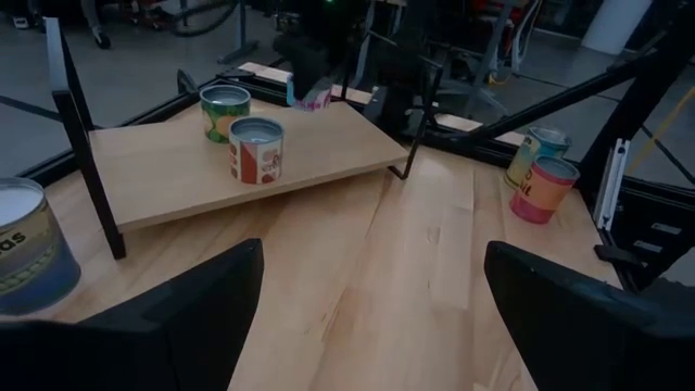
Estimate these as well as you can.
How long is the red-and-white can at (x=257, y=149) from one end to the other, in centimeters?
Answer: approx. 8.3 cm
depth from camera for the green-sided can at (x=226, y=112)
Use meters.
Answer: approx. 0.451 m
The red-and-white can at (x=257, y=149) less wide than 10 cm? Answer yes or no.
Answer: yes
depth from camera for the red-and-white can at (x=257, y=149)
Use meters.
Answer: approx. 0.391 m
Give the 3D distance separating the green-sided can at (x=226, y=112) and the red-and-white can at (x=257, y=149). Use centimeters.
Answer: approx. 10.0 cm
